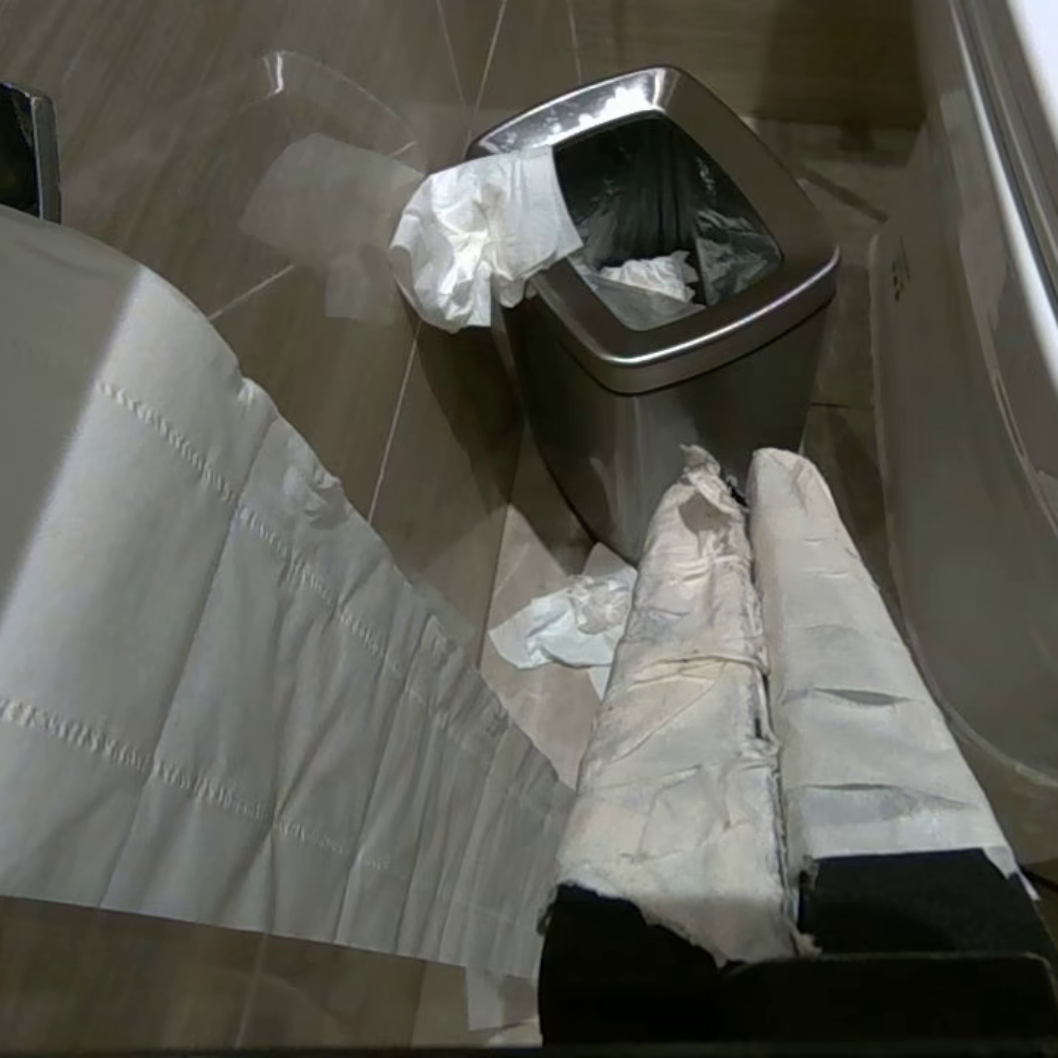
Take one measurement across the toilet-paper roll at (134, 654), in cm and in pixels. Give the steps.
Real size ≈ 10.4 cm
Edge pixels: (98, 904), (187, 301)
Size in pixels = √((187 − 98)² + (904 − 301)²) = 610 px
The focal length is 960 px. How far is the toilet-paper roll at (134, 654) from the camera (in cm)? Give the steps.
Distance from the camera = focal length × real size / size in pixels = 960 × 10.4 / 610 = 16.4 cm
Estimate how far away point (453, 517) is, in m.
0.680
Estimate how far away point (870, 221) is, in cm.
95.8
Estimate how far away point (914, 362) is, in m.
0.747
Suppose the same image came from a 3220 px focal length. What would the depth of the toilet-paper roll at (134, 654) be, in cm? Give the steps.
Distance from the camera = focal length × real size / size in pixels = 3220 × 10.4 / 610 = 54.9 cm
